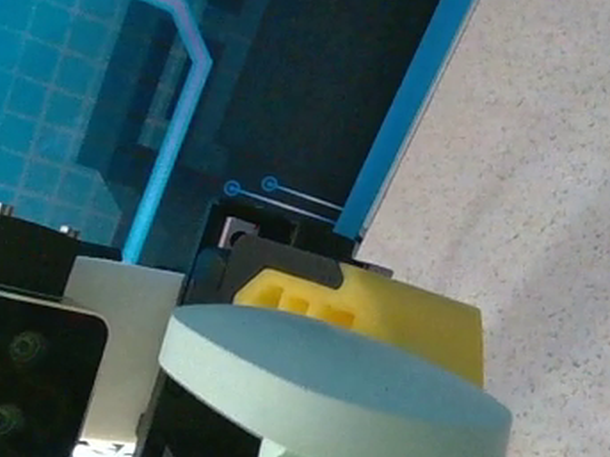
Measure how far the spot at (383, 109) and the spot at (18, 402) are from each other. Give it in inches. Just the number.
26.6
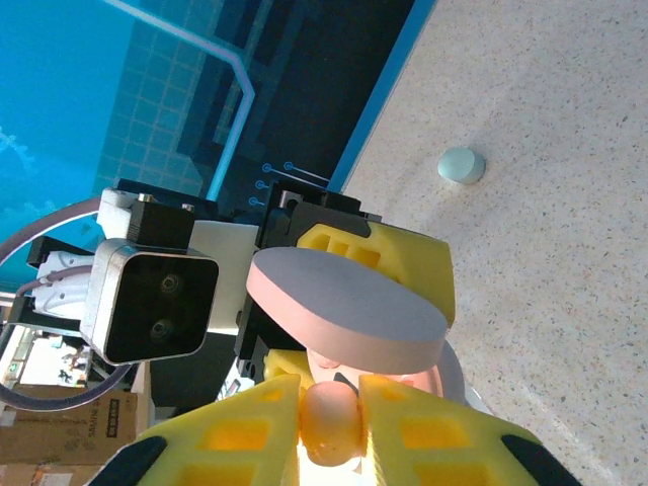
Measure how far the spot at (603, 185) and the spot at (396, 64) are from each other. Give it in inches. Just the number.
18.4
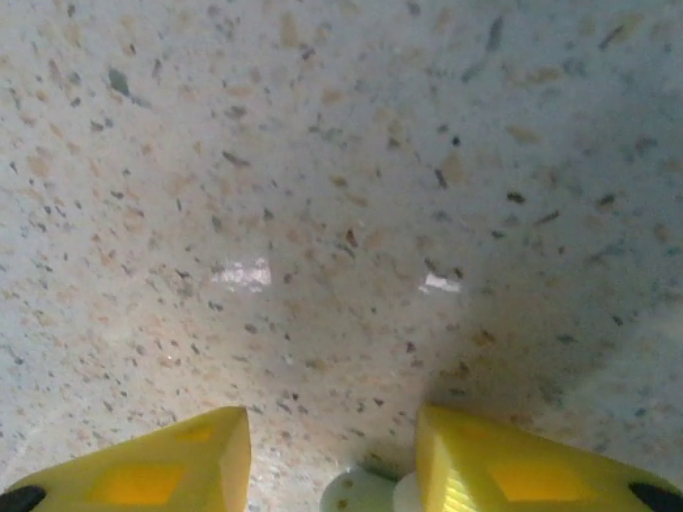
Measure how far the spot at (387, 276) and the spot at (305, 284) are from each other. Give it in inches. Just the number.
0.6
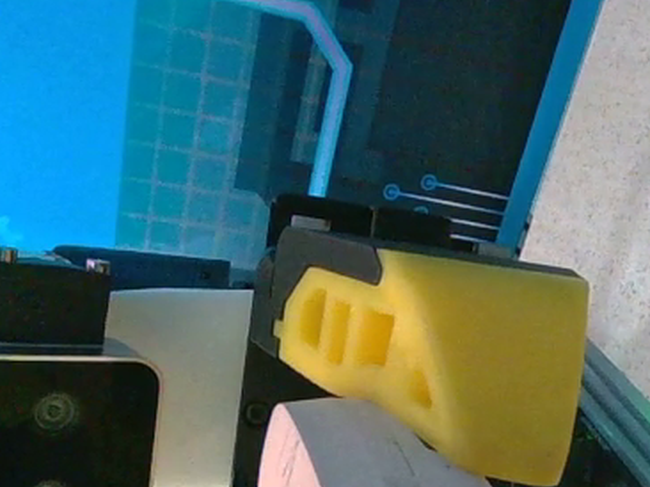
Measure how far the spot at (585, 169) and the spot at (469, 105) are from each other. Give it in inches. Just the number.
6.8
